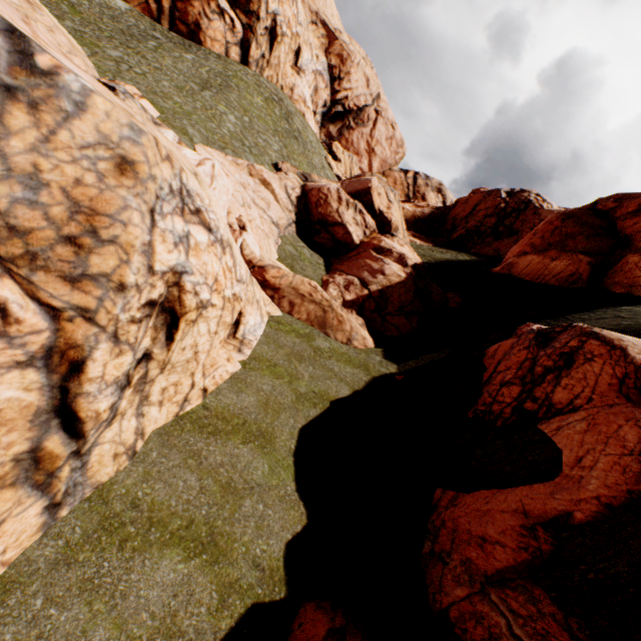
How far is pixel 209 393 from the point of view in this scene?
399 inches

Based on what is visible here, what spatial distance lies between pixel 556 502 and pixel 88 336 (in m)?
10.9

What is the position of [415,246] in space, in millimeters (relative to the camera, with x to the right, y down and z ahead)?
(10936, -8506, 37031)

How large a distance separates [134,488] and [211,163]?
12.6 m

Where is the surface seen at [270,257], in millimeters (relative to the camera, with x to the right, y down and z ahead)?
(-2806, -3543, 18141)

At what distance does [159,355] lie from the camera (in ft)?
24.8

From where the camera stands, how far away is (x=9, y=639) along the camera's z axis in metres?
4.98

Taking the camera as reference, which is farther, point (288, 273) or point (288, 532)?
point (288, 273)

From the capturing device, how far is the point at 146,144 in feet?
21.0

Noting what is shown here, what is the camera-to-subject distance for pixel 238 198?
63.2ft

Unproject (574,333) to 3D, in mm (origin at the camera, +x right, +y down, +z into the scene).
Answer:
(8770, 432, 11070)

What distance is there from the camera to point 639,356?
376 inches

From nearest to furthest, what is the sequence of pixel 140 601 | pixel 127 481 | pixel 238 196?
pixel 140 601 < pixel 127 481 < pixel 238 196

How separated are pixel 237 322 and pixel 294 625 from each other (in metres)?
8.67

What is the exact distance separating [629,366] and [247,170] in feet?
72.7

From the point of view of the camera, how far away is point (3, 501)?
5266 millimetres

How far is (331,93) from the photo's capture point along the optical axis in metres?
57.2

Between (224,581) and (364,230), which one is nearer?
(224,581)

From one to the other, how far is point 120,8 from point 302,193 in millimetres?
25927

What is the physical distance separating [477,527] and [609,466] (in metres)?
3.53

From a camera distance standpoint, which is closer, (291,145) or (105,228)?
(105,228)

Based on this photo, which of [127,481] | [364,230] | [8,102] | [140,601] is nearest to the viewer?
[8,102]

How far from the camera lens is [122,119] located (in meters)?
6.15
